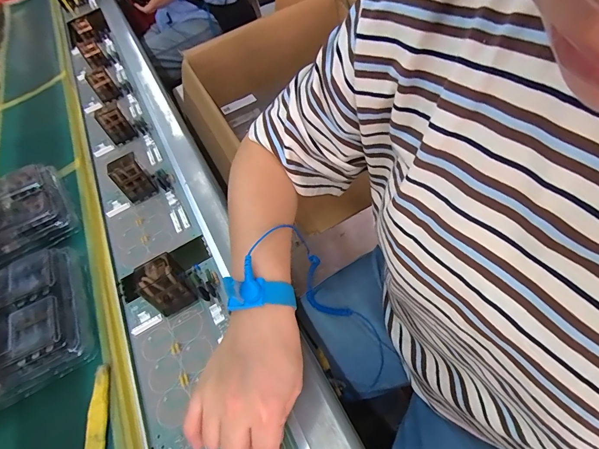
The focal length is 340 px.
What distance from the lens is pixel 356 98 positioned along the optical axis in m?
0.264

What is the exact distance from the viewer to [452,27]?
20.0cm

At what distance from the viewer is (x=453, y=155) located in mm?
212

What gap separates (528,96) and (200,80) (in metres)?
0.705

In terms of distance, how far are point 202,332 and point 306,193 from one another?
0.192 m

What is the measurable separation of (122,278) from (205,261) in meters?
0.117

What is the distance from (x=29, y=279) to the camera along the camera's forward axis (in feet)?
1.297

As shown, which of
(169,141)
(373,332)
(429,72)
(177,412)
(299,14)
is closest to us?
(429,72)

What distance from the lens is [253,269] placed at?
0.280 metres

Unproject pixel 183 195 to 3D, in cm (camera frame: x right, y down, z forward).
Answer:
(-17.1, -4.3, 50.2)

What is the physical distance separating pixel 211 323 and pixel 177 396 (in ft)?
0.255

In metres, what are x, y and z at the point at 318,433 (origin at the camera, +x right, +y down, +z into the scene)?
(0.016, 0.178, 0.290)

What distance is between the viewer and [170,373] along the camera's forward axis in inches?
14.08

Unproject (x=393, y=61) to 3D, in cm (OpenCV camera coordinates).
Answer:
(6.4, -11.2, 23.3)

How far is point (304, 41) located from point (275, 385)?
2.513 feet

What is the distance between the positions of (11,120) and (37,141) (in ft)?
0.305

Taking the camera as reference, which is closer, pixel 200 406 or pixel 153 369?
pixel 200 406

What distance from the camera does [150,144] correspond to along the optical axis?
0.586m

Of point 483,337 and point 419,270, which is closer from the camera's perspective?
point 483,337

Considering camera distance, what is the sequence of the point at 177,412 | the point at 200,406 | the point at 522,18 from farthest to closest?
1. the point at 177,412
2. the point at 200,406
3. the point at 522,18

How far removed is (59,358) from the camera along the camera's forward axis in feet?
1.149

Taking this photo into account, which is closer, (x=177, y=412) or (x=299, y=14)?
(x=177, y=412)

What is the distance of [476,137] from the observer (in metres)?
0.200
